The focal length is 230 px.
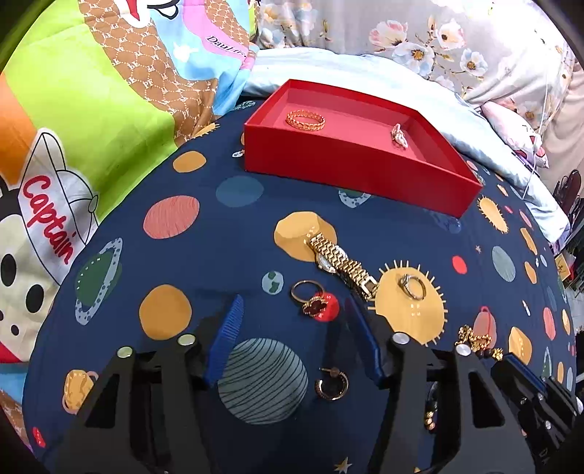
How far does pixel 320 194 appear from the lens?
19.2 centimetres

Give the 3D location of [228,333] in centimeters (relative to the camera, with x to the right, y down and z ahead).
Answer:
(-2.8, 4.2, 8.8)

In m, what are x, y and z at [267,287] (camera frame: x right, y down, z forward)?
(-0.015, 0.031, 0.133)

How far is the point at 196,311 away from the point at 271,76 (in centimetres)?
43.9

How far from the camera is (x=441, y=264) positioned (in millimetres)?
161

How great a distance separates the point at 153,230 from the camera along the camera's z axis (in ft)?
0.49

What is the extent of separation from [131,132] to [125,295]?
154mm

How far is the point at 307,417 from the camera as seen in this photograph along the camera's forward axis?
8.7 cm

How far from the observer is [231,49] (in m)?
0.37

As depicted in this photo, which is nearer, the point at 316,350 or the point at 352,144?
the point at 316,350

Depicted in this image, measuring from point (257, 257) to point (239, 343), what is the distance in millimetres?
57

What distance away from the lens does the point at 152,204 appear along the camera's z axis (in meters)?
0.17

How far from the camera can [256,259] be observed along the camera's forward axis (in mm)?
145

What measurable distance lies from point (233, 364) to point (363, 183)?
0.575ft

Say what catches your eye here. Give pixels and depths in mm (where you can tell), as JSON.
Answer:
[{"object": "silver ring", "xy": [412, 286]}, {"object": "cartoon monkey quilt", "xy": [73, 127]}, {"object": "gold hoop earring", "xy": [331, 388]}, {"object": "red tray", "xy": [350, 171], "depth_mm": 185}, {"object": "gold band", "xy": [304, 120]}, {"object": "gold watch", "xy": [341, 263], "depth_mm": 144}]

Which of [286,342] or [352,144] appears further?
[352,144]

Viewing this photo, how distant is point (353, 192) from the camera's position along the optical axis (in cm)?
19.9
